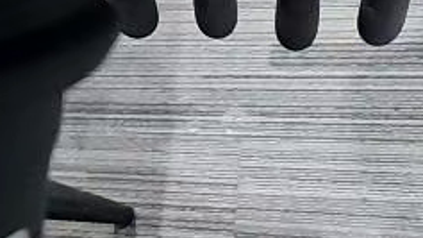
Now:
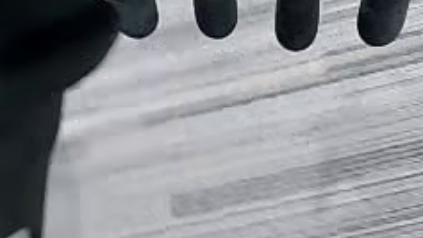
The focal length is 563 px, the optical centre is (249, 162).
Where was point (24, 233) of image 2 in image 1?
on the gripper
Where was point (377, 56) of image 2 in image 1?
out of view
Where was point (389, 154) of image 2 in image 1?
out of view
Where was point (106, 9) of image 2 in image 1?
on the gripper
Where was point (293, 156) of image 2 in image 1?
[412, 28]
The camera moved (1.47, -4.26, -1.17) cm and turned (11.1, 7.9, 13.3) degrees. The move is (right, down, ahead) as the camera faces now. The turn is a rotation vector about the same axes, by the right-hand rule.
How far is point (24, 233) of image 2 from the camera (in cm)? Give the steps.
Match in image 1: it moves with the camera, so can't triangulate
Depth by eye ~ 7.7 cm
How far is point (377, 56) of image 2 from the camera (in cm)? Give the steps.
Match in image 1: out of view, so can't triangulate
Depth by eye ~ 67.0 cm
